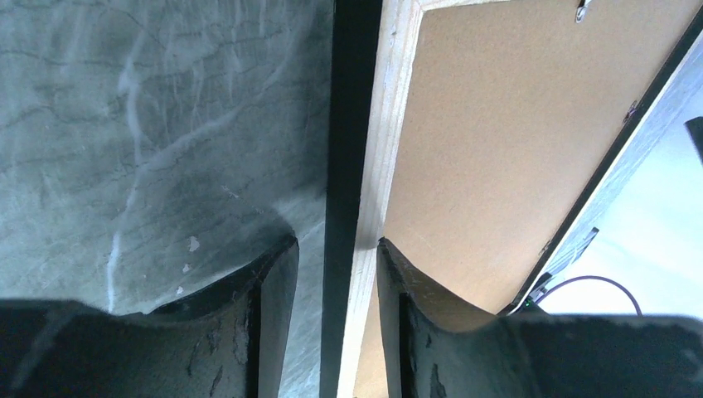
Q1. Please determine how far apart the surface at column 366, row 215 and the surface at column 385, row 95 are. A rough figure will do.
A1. 5 cm

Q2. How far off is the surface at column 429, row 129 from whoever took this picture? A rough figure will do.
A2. 15 cm

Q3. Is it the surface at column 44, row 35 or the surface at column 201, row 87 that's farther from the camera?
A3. the surface at column 201, row 87

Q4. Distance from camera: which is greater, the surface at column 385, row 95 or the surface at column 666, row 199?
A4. the surface at column 666, row 199

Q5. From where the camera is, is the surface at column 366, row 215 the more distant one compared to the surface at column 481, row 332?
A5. yes

